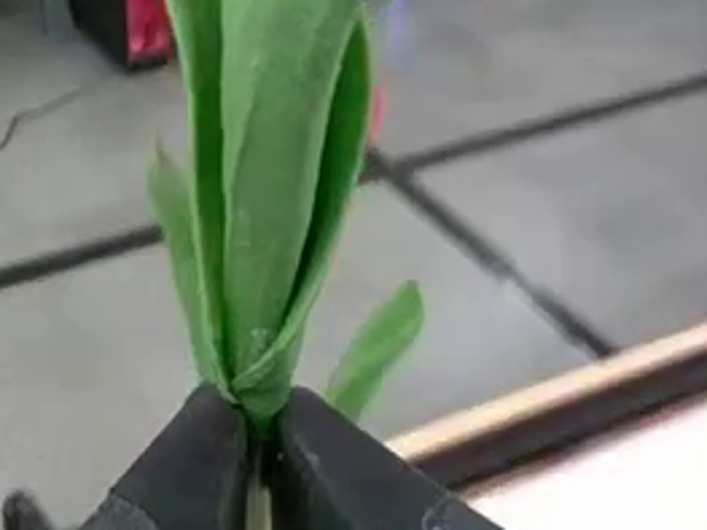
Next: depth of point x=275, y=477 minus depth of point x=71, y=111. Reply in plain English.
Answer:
Around -2.31 metres, I think.
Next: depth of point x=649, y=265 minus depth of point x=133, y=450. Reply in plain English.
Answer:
Around 0.63 metres, I think.
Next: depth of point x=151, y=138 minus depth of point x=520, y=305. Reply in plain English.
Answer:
Around 0.35 metres, I think.
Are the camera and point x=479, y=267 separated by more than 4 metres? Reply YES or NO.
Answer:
NO
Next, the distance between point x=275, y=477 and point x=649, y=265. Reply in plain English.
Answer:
About 2.16 metres apart.
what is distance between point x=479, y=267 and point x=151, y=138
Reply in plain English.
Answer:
Straight line: 0.94 metres.
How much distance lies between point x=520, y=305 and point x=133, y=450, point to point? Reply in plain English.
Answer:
Somewhere around 0.91 metres.
